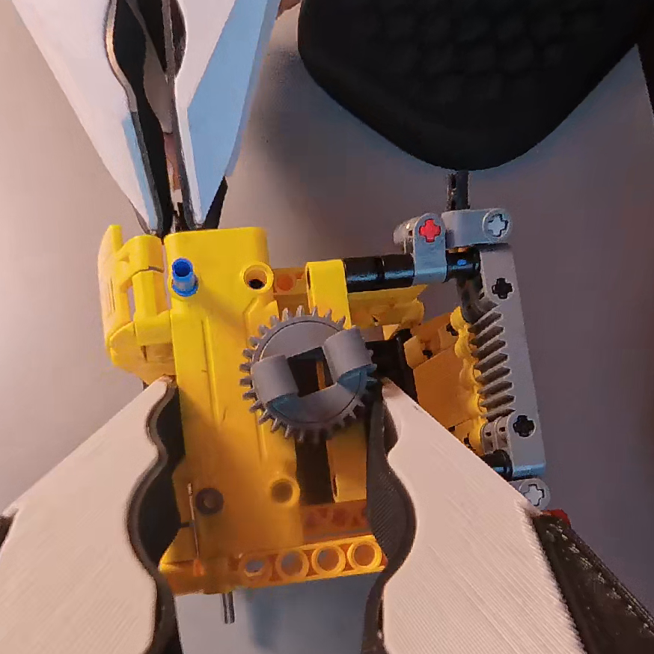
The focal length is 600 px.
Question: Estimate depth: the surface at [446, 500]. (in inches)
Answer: roughly 3.8 inches

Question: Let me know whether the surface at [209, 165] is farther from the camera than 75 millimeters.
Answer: yes

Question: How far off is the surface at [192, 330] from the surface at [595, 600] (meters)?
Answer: roughly 0.093 meters

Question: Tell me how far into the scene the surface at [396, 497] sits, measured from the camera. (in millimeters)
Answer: roughly 98 millimeters

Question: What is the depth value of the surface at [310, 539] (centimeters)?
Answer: roughly 12.5 centimeters

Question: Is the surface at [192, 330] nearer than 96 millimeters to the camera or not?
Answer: no

